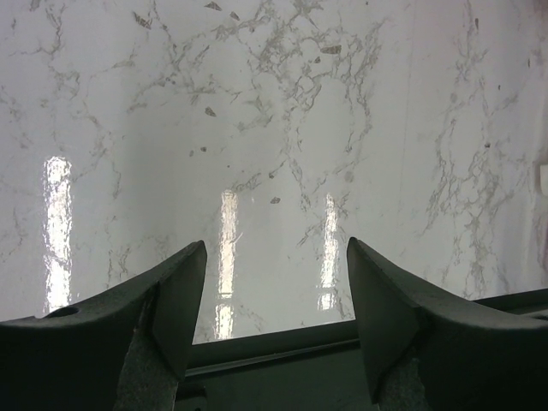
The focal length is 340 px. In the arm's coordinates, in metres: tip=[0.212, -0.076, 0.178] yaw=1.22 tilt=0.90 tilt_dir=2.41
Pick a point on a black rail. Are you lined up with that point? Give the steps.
Black rail: pixel (282, 351)
Where the gripper would land if lowered vertically: (197, 217)
Gap right in the image ≈ 0.090 m
Gap up in the image ≈ -0.151 m
Image right, in the arm's axes = (cos(yaw), sin(yaw)) = (cos(1.22), sin(1.22)) = (0.344, 0.939)
Image up, in the arm's axes = (-sin(yaw), cos(yaw)) = (-0.939, 0.344)
Move = gap right · image right + gap up · image up = 0.090 · (0.344, 0.939) + (-0.151) · (-0.939, 0.344) = (0.173, 0.033) m
New position = tip + move = (0.212, -0.076) + (0.173, 0.033) = (0.385, -0.043) m
Distance to move = √(0.173² + 0.033²) = 0.176 m
Lined up (within 0.02 m)? 0.176 ≥ 0.02, so no
